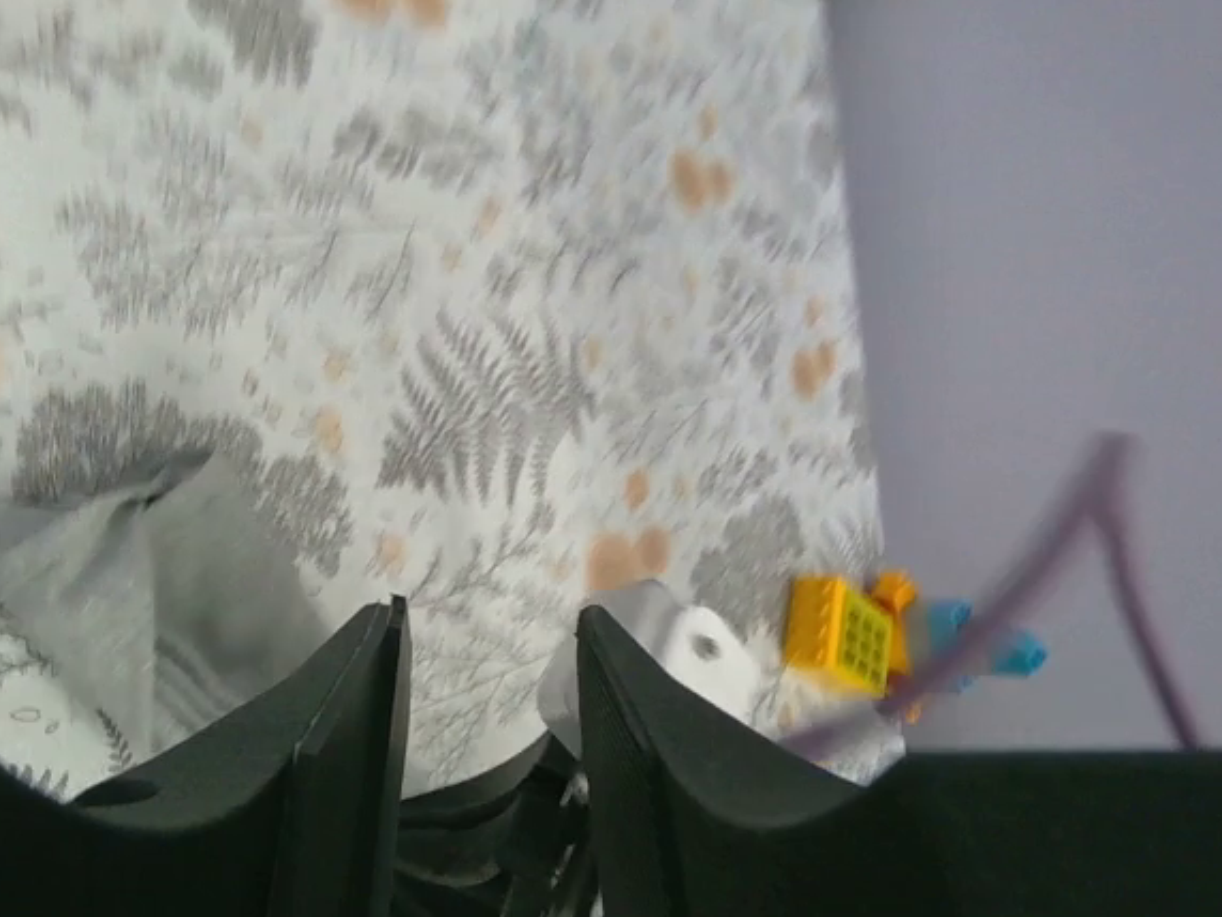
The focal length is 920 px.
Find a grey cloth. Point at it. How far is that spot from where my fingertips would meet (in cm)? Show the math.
Where the fingertips would meet: at (486, 613), depth ~ 14.9 cm
Grey cloth: at (139, 578), depth ~ 27.6 cm
Ahead = object depth - fingertip depth = 27.6 - 14.9 = 12.7 cm
Right of the fingertips ~ -10.6 cm
Down from the fingertips ~ 0.6 cm
Total distance = sqrt(ahead**2 + right**2 + down**2) = sqrt(12.7**2 + (-10.6)**2 + 0.6**2) = 16.6 cm
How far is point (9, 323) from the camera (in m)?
0.290
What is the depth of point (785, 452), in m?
0.653
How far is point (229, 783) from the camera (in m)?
0.074
